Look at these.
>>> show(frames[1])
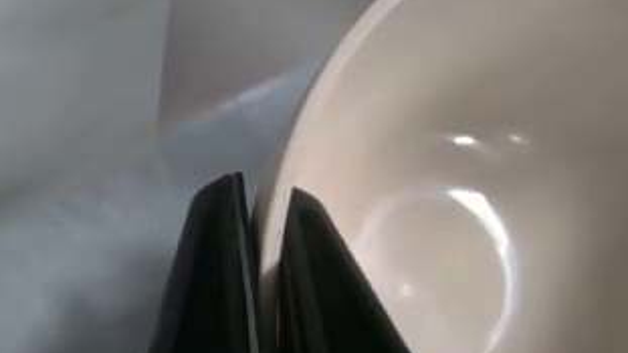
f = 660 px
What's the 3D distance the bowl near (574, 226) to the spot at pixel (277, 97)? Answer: 60.0 cm
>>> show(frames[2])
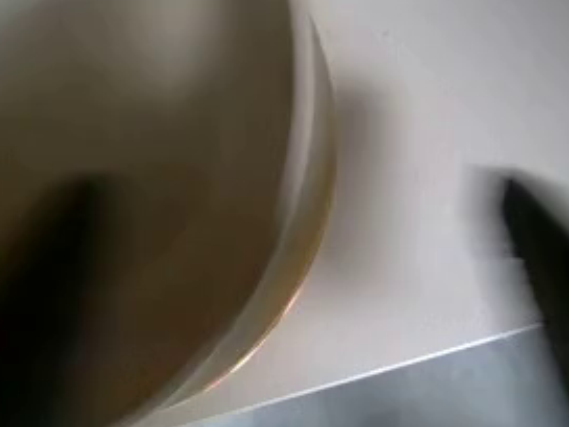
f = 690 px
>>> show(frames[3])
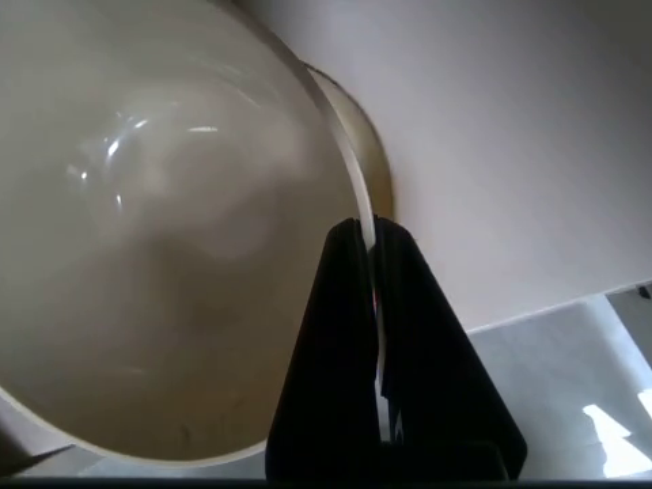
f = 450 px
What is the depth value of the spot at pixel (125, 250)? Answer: 19.7 cm
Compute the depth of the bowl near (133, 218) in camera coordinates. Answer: 19.8 cm
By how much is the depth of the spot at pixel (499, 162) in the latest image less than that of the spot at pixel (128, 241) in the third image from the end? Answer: 48.2 cm
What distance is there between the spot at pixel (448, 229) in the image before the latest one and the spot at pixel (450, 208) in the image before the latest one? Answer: 0.6 cm
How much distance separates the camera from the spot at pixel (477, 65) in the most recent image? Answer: 20.0 cm
